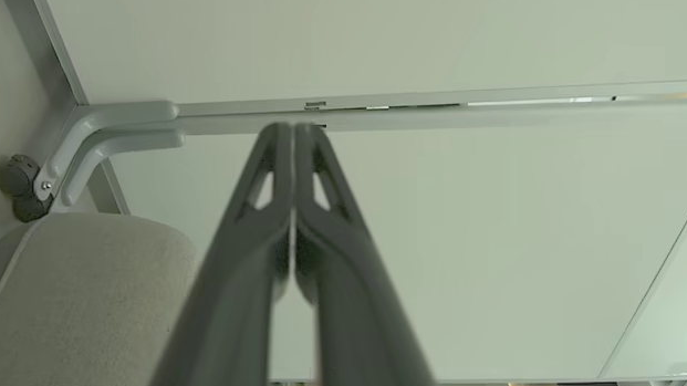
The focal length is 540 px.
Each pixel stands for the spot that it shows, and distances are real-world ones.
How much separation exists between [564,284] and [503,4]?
0.762 metres

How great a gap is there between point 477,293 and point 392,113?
0.585m

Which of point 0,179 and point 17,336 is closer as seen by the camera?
point 17,336

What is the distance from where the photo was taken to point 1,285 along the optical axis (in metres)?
0.620

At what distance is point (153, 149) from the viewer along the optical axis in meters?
0.970

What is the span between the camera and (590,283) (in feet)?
4.344

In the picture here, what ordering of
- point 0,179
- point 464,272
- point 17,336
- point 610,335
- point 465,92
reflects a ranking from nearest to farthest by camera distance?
point 17,336, point 0,179, point 465,92, point 464,272, point 610,335

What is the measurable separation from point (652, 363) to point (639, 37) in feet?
3.545

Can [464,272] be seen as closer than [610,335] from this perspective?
Yes

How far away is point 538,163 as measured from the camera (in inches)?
41.13

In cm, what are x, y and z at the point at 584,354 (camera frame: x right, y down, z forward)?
(62.2, 41.4, 156.5)

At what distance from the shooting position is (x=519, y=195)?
110.8 centimetres

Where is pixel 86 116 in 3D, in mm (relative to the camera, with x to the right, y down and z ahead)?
(-444, -129, 896)

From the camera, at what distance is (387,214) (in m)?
1.139

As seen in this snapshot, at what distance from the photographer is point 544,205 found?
1.129 metres

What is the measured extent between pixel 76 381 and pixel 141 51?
505 mm

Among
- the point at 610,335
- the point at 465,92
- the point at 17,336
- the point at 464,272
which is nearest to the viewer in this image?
the point at 17,336

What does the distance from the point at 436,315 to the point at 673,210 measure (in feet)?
1.839

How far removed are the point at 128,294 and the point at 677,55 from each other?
86.1cm

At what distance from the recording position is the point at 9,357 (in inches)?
21.72

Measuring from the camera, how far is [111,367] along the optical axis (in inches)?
22.05

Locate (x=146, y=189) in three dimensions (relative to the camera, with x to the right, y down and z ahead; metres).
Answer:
(-0.395, -0.004, 1.074)

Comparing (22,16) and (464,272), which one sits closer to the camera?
(22,16)
